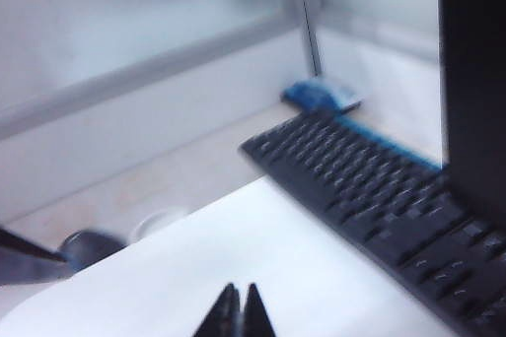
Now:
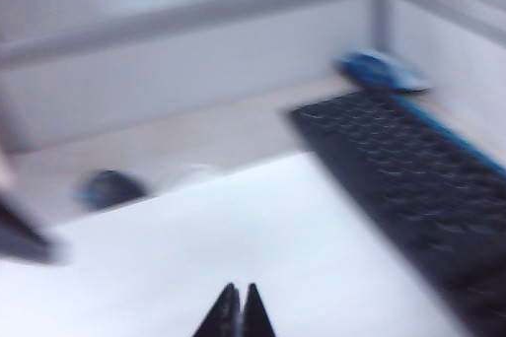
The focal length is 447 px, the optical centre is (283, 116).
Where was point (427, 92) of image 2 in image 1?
[358, 104]
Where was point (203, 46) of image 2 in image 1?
[152, 98]
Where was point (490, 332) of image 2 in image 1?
[430, 291]
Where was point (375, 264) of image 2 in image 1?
[334, 260]
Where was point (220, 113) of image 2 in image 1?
[178, 157]
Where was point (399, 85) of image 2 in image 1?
[335, 103]
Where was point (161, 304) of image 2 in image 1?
[154, 334]
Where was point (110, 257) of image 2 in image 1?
[100, 305]
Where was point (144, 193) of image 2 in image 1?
[119, 243]
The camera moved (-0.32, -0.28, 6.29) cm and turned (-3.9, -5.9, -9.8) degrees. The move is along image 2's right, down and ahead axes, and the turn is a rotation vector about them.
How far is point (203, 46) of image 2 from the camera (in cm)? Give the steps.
In image 1: (152, 98)
Lens distortion: small
Without the rotation = (152, 98) rotated by (3.9, 5.9, 9.8) degrees = (207, 50)
Parallax in x = 207 - 203 = 4 px, too small to triangulate
Depth by eye: about 66.2 cm
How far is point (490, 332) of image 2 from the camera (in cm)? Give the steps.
In image 1: (430, 291)
Lens distortion: small
Without the rotation = (430, 291) rotated by (3.9, 5.9, 9.8) degrees = (448, 289)
Parallax in y = 289 - 332 = -43 px
Pixels from centre = 289 - 116 = 173 px
Depth = (focal length * move down - pixels from centre * move ahead) / parallax = (447 * (-0.28) - 173 * 6.29) / (-43) = (-125.16 - 1088.17) / (-43) = -1213.33 / (-43) = 28.2 cm
